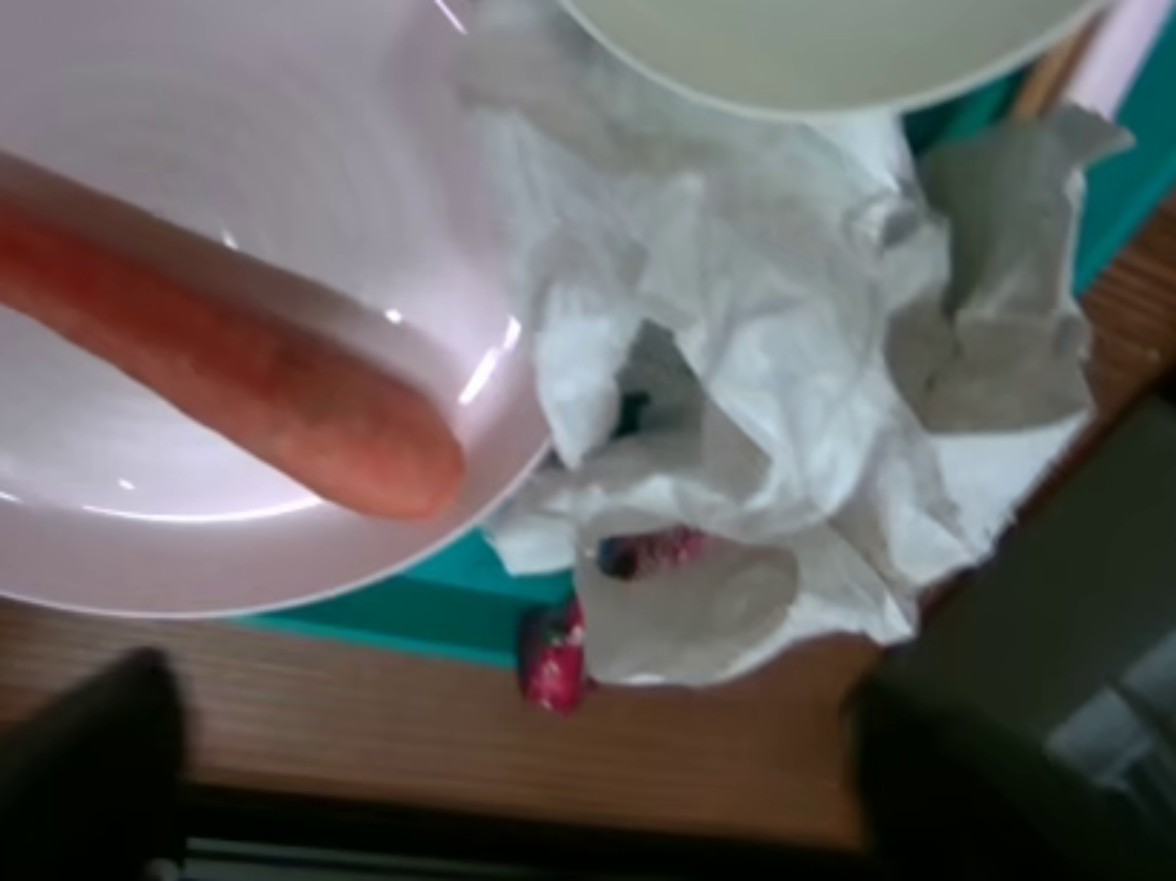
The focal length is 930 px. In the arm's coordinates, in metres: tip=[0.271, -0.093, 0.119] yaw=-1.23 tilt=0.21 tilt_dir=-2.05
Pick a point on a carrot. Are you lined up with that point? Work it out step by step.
Carrot: pixel (253, 376)
Spot straight below the gripper: (434, 194)
Error right in the image ≈ -0.040 m
Error up in the image ≈ -0.029 m
Image right, in the arm's axes = (cos(yaw), sin(yaw)) = (cos(-1.23), sin(-1.23)) = (0.334, -0.942)
Image up, in the arm's axes = (-sin(yaw), cos(yaw)) = (0.942, 0.334)
Move = error right × image right + error up × image up = -0.040 × (0.334, -0.942) + (-0.029) × (0.942, 0.334) = (-0.041, 0.028) m
New position = tip + move = (0.271, -0.093) + (-0.041, 0.028) = (0.230, -0.065) m
Distance to move = √((-0.041)² + 0.028²) = 0.050 m
Lined up (within 0.02 m)? 0.050 ≥ 0.02, so no
